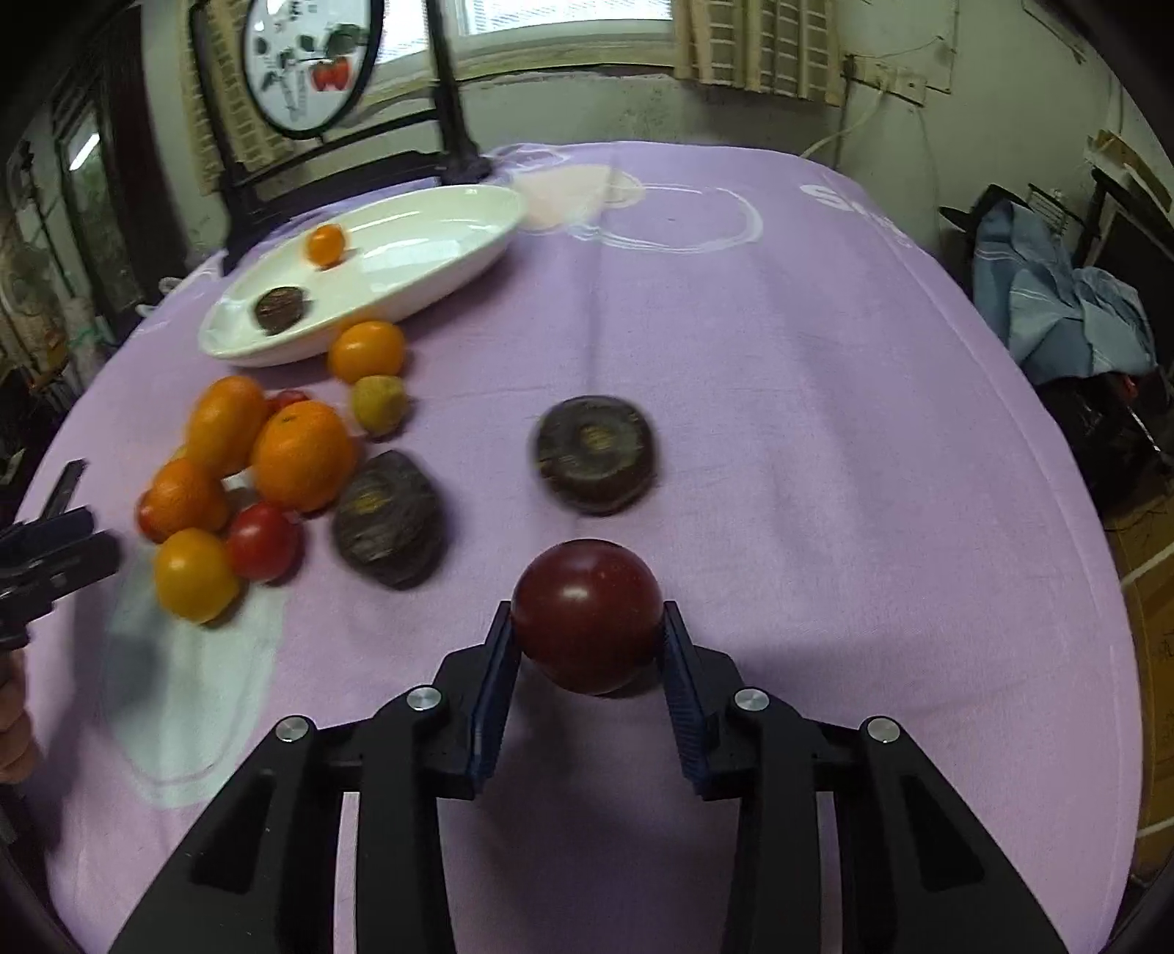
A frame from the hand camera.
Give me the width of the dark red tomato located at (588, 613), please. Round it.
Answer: 4 centimetres.
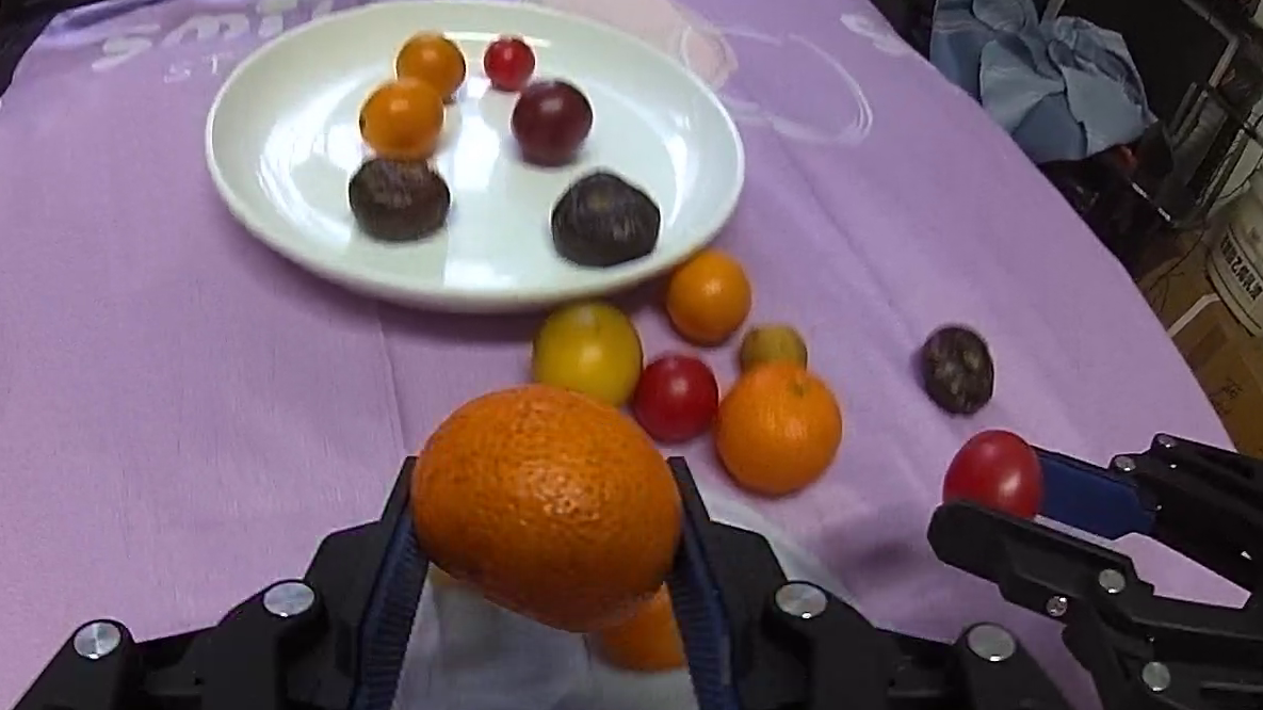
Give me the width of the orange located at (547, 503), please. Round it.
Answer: 4 centimetres.
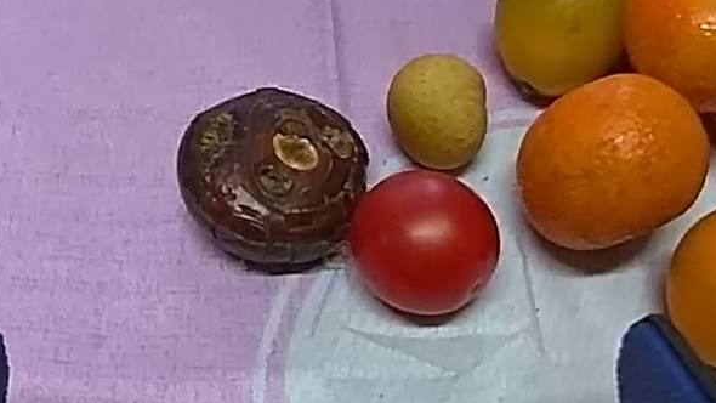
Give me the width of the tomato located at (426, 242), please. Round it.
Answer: 3 centimetres.
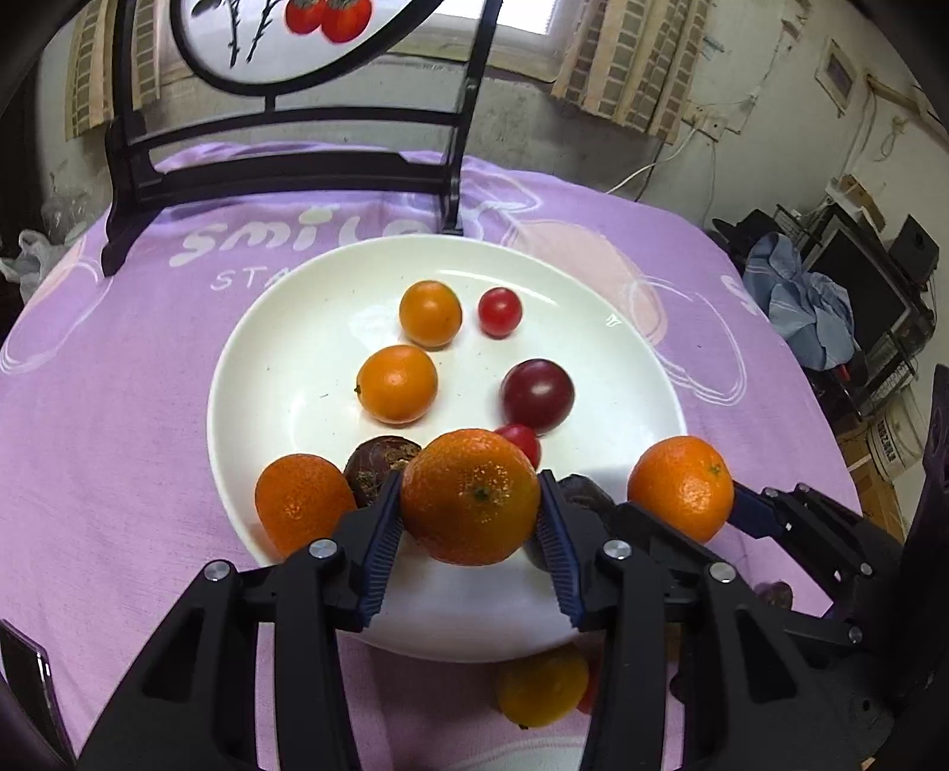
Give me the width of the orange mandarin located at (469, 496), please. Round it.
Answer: 4 centimetres.
